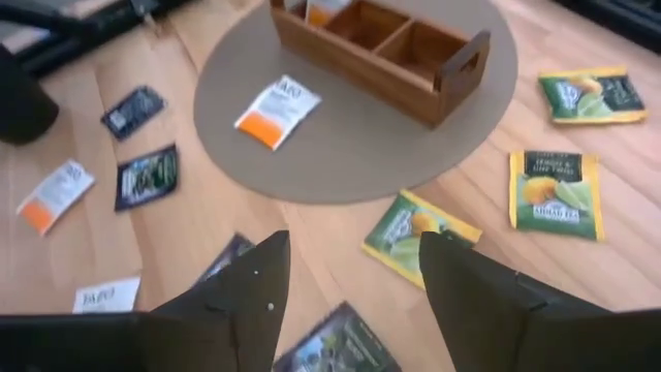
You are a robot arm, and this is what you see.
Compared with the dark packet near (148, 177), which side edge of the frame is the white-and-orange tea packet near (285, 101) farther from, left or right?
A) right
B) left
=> B)
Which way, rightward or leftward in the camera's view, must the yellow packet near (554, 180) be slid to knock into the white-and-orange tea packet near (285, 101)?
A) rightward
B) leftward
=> B)
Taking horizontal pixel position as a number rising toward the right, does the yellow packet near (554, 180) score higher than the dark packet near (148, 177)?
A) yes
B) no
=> A)
